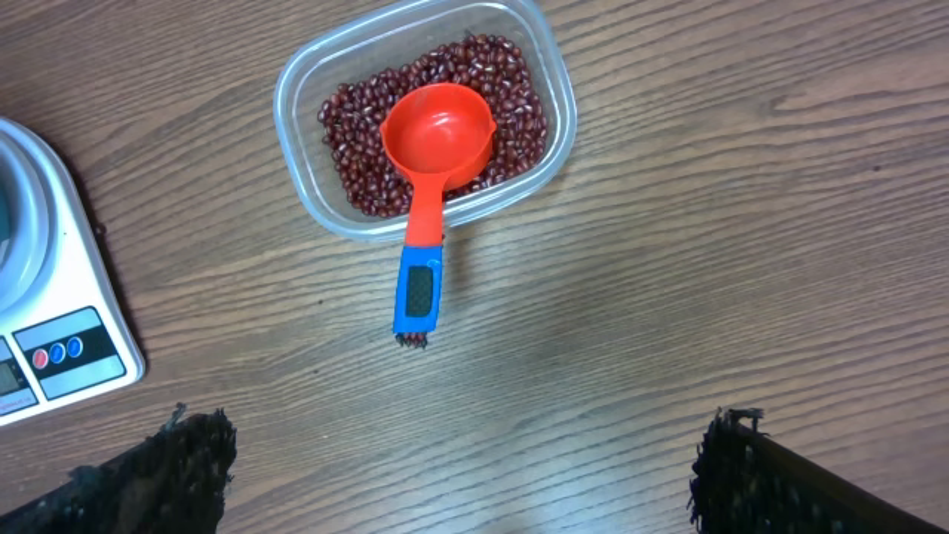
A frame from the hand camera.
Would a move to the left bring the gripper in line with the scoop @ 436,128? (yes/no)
yes
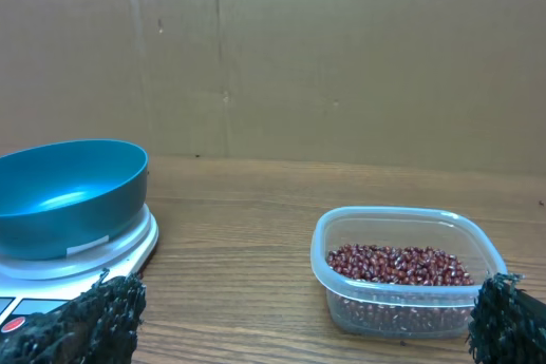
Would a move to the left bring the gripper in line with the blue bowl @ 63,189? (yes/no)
yes
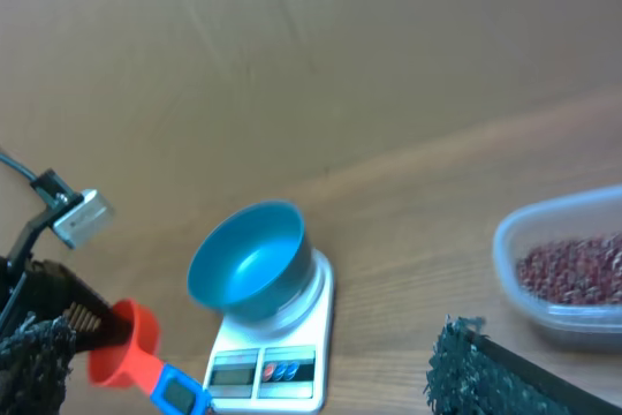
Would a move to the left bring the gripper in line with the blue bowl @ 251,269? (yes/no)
yes
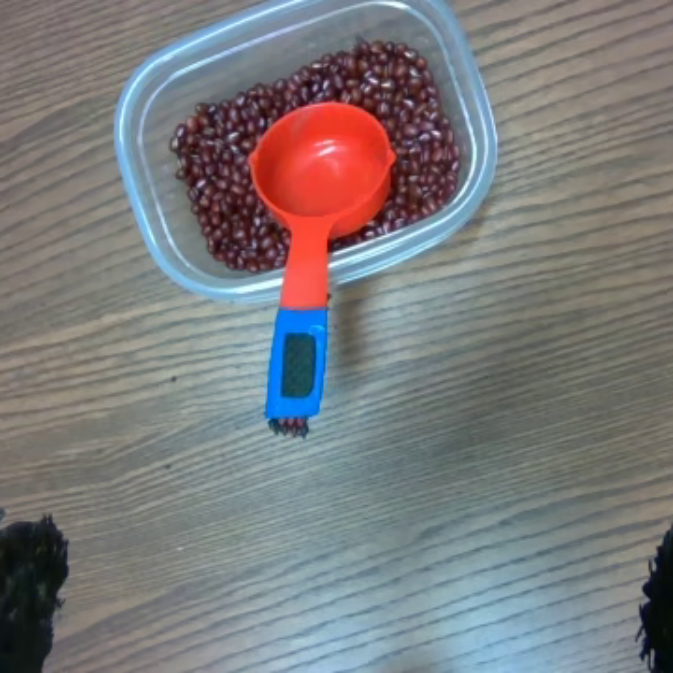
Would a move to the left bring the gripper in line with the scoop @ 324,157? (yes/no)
yes
